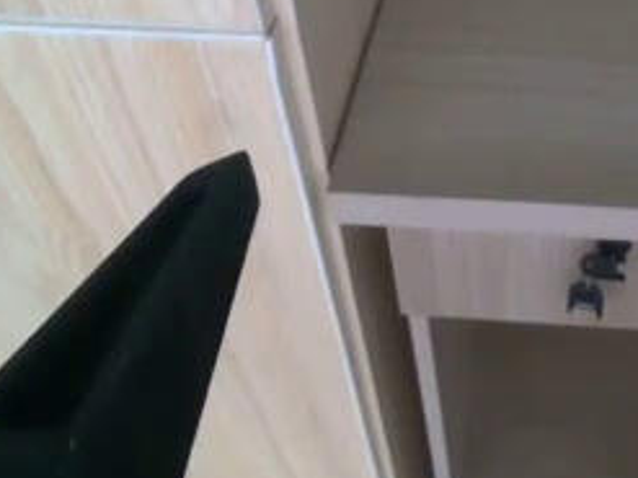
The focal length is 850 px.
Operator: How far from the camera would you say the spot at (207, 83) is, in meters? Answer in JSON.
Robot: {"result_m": 0.462}
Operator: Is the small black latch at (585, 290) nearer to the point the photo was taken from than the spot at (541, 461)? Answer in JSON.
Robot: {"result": true}
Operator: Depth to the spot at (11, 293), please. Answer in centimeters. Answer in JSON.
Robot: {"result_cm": 65.9}
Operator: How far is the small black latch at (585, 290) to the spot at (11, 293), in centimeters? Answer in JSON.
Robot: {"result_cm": 40.2}
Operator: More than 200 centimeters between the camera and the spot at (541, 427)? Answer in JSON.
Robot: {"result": false}
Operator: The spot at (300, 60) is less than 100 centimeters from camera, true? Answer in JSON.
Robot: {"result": true}
